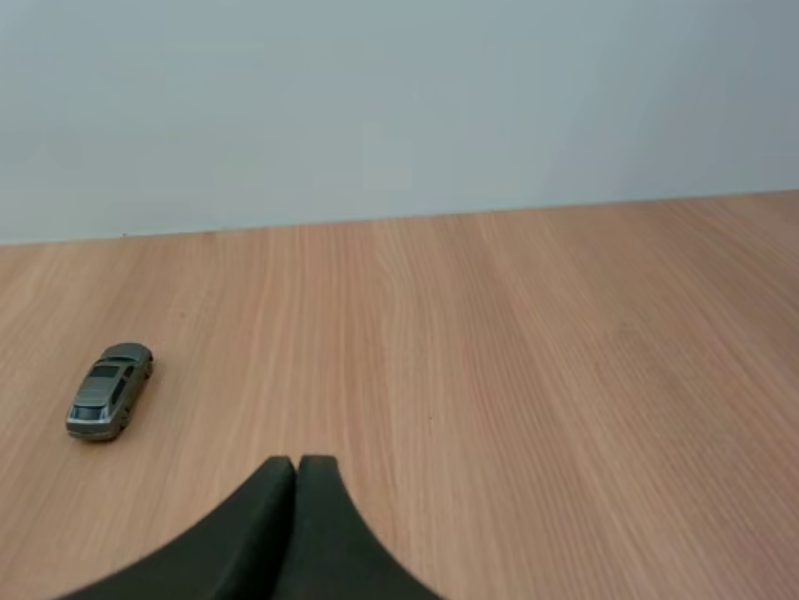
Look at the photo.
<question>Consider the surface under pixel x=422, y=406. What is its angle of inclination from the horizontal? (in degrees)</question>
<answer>0 degrees</answer>
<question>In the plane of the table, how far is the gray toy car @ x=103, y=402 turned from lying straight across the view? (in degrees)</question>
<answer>89 degrees</answer>
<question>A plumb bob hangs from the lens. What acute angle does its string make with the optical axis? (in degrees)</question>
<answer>56 degrees</answer>
